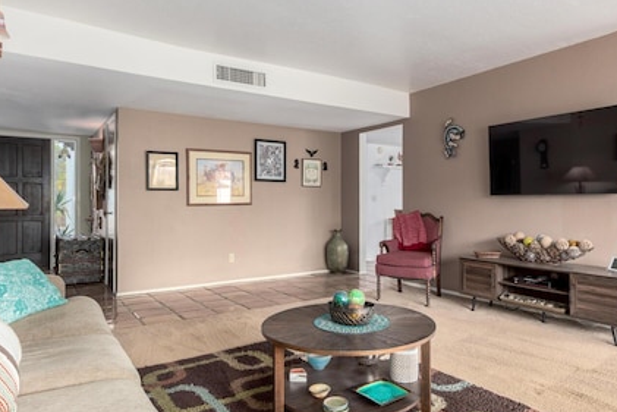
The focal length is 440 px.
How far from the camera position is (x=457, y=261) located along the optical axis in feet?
15.7

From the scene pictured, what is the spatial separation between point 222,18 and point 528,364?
324 centimetres

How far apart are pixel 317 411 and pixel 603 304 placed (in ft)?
8.00

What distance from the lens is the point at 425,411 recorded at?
1949 mm

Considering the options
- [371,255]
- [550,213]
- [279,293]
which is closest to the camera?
[550,213]

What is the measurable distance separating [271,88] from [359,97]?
1.14 meters

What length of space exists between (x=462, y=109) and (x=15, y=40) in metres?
4.04

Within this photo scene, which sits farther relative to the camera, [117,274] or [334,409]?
[117,274]

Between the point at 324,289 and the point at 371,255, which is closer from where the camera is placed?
the point at 324,289

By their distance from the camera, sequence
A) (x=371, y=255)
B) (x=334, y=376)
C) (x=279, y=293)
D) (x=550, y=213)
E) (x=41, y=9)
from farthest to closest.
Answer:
(x=371, y=255), (x=279, y=293), (x=550, y=213), (x=41, y=9), (x=334, y=376)

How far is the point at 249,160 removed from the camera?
604 cm

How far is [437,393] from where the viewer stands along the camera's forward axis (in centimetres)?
229

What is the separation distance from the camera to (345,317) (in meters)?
2.16

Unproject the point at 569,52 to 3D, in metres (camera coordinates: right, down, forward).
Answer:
(2.33, -1.37, 3.70)

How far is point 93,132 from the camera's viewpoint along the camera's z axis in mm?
7139

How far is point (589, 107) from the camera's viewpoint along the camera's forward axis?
11.7 ft

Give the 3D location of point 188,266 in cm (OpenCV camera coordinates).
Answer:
(-147, 74, 560)

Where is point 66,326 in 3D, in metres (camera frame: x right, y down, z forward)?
(-1.18, 0.59, 2.28)

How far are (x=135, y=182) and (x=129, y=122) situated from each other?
693 millimetres

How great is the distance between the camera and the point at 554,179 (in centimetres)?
376

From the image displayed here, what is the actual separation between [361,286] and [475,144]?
2252 mm

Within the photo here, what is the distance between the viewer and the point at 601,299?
3076mm

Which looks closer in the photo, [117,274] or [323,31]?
[323,31]
